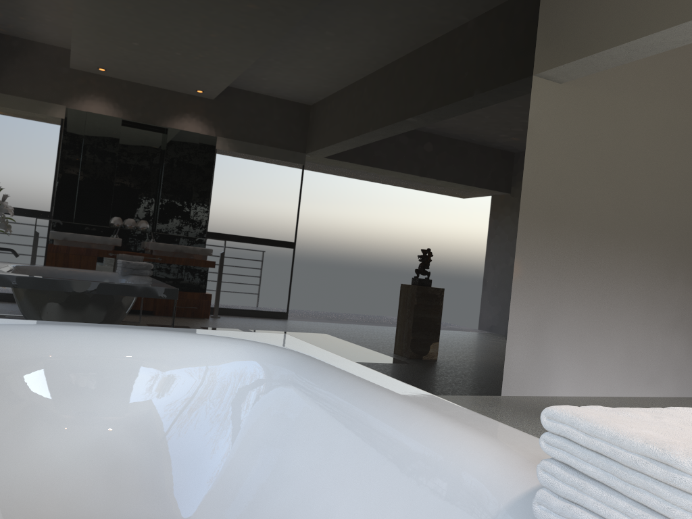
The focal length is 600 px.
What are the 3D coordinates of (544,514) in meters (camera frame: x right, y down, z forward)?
(0.24, 0.31, 0.72)

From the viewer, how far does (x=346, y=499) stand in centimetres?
123

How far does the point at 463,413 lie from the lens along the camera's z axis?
1237 mm

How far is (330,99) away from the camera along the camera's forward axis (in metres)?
3.64

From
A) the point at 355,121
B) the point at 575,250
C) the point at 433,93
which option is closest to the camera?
the point at 355,121

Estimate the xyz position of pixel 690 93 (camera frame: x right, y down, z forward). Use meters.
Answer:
(2.92, -1.35, 5.07)

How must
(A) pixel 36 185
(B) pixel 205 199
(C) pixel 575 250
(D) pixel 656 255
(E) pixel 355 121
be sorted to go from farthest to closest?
(D) pixel 656 255 > (C) pixel 575 250 > (E) pixel 355 121 > (B) pixel 205 199 > (A) pixel 36 185

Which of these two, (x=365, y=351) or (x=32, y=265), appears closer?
(x=32, y=265)

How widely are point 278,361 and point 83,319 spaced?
170 cm

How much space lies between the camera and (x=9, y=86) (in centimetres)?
291

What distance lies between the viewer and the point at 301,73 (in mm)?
3559

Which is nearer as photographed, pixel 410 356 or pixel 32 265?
pixel 32 265

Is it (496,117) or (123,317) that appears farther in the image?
(496,117)

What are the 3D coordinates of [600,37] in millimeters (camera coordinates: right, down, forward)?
(1613, -1369, 3799)

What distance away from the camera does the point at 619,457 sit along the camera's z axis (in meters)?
0.63

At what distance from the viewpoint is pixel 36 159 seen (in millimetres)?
2968

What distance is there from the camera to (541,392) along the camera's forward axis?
4.42m

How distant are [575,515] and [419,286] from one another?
3283 millimetres

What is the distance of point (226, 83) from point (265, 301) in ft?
4.13

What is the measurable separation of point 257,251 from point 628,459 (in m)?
2.97

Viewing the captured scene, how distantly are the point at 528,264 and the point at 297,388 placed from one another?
121 inches

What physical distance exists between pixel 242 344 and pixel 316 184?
71.2 inches

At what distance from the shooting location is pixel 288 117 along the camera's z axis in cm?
353
